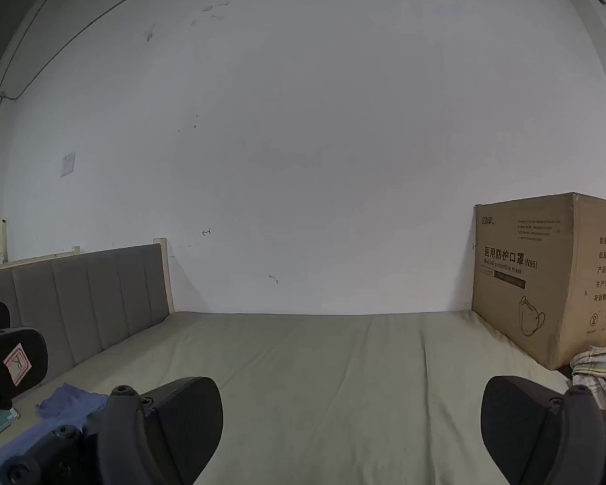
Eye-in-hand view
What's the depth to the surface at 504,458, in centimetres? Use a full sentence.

The surface at 504,458 sits 4.4 cm from the camera.

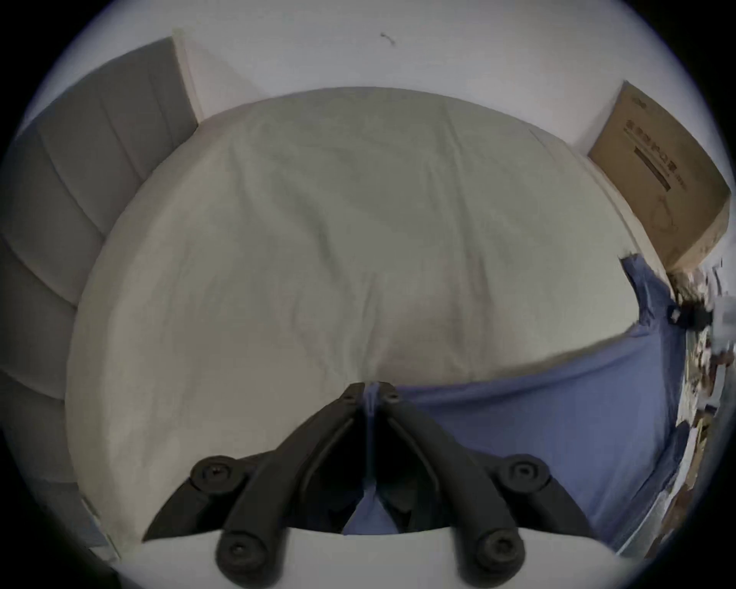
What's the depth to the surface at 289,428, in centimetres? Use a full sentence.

The surface at 289,428 sits 11.0 cm from the camera.

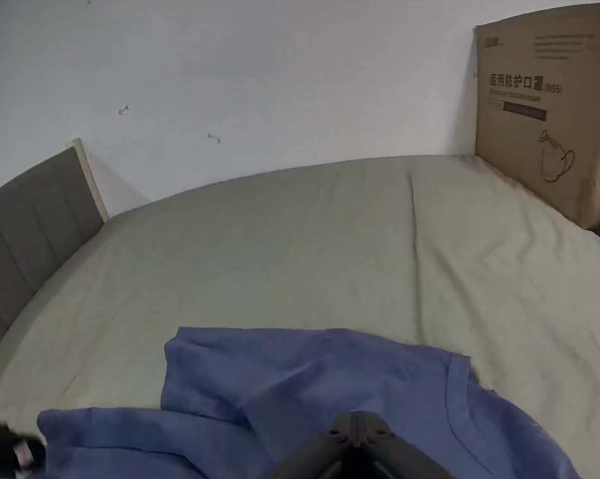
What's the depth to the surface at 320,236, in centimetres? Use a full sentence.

The surface at 320,236 sits 51.6 cm from the camera.

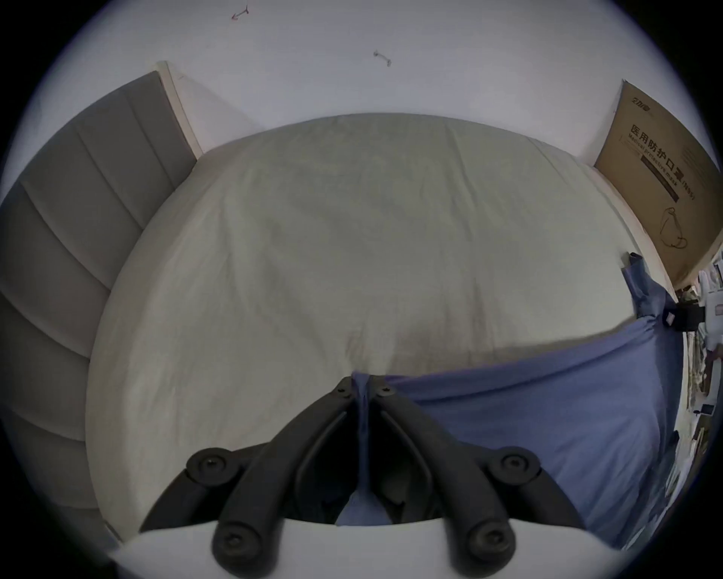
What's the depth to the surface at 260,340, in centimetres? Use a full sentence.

The surface at 260,340 sits 16.1 cm from the camera.

